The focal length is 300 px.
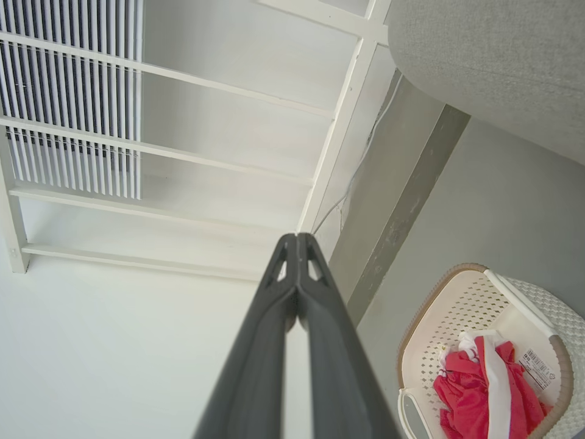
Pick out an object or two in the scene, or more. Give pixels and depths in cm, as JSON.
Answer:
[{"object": "basket", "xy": [579, 354], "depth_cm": 30.2}]

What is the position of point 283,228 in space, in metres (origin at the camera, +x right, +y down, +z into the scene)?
(-0.034, 0.033, 1.150)

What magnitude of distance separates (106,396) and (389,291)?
3.000ft

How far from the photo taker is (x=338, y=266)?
3.450ft

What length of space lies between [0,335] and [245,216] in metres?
0.838

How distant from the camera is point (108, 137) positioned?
2.476 ft

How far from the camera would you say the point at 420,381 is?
53.1 cm

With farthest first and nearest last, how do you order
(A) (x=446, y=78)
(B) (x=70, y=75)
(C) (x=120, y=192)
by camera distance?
(C) (x=120, y=192) > (B) (x=70, y=75) > (A) (x=446, y=78)

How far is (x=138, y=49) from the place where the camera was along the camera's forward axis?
0.673 metres

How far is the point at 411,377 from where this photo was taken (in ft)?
1.752

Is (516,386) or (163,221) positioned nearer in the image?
(516,386)

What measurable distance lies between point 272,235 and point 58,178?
0.690m

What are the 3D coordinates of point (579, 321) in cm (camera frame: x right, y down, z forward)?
(36.4, 12.9, 36.6)

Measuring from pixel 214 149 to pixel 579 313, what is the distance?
983 millimetres

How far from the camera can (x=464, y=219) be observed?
0.631m

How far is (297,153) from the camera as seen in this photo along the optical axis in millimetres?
1069

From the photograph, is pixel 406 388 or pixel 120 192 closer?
pixel 406 388

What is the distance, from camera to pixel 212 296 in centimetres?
102.5
